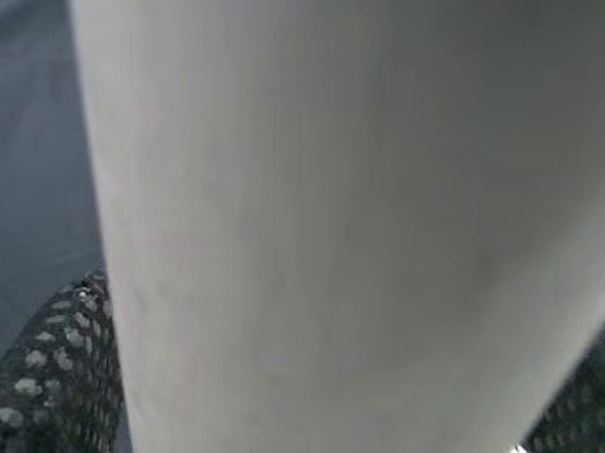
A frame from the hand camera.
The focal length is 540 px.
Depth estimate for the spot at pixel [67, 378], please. The camera is 64 millimetres from the spot at pixel [67, 378].
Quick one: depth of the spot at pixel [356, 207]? Approximately 39 millimetres.
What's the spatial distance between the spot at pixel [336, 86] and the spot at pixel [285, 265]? It comes to 14 millimetres.
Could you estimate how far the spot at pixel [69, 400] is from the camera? Its depth is about 63 millimetres.
